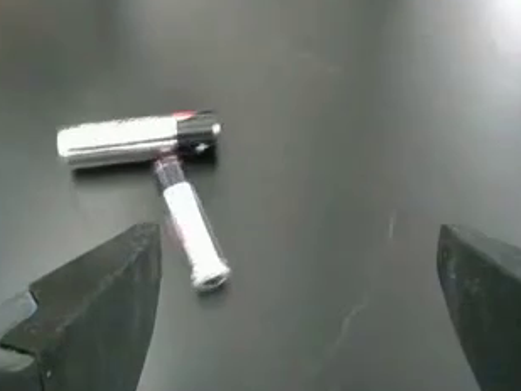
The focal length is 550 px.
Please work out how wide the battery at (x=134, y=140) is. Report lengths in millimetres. I'd say 15 millimetres.
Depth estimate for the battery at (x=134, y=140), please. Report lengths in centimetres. It's about 18.2 centimetres away.
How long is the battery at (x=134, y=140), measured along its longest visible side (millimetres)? It comes to about 54 millimetres.
